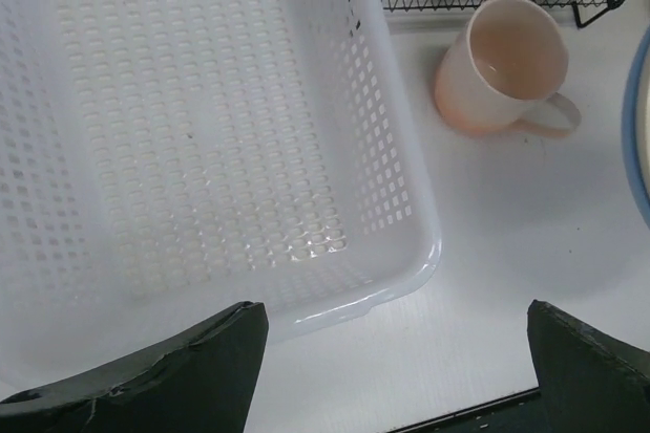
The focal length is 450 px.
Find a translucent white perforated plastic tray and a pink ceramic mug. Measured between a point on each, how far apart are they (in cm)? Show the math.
Translucent white perforated plastic tray: at (188, 175), depth ≈ 36.9 cm
Pink ceramic mug: at (503, 65), depth ≈ 42.4 cm
Difference across the image ≈ 29.6 cm
Depth difference = 42.4 - 36.9 = 5.5 cm
Total distance = √(difference across the image² + depth difference²) = √(29.6² + 5.5²) = 30.1 cm
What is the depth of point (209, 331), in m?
0.112
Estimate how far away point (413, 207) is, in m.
0.306
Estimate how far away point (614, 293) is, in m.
0.452
